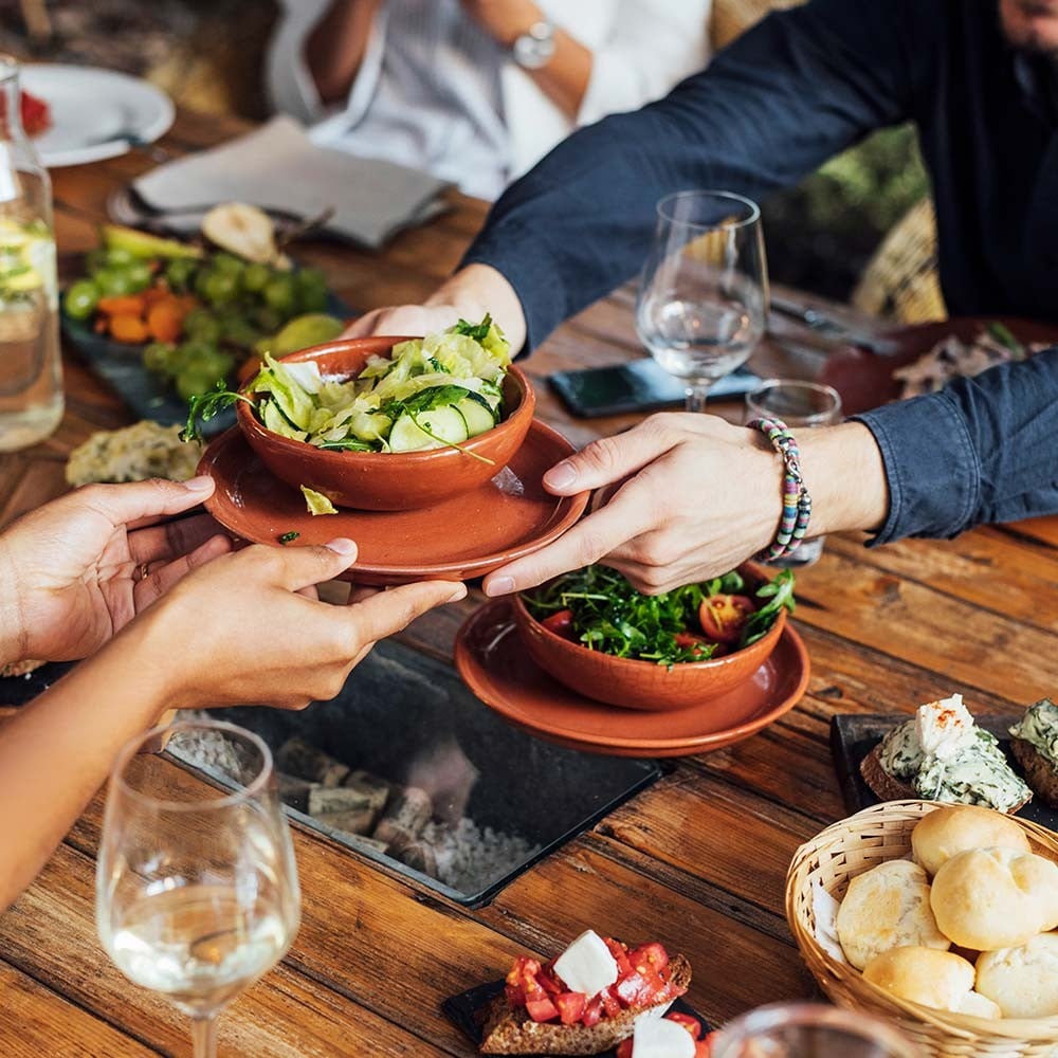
<question>What's the distance between the red terracotta dish at (401, 532) and the dark tray at (147, 382)? In inches, please.</question>
<answer>Just about 17.8 inches.</answer>
<question>By what amount is the wine glass at (704, 289) deeper than the red terracotta dish at (401, 532)? In inches, please.</question>
<answer>The wine glass at (704, 289) is farther by 9.8 inches.</answer>
<question>Check the photo: how much farther is the napkin at (297, 183) than the second terracotta bowl at (389, 466)? In inches, please.</question>
<answer>It's 29.2 inches deeper.</answer>
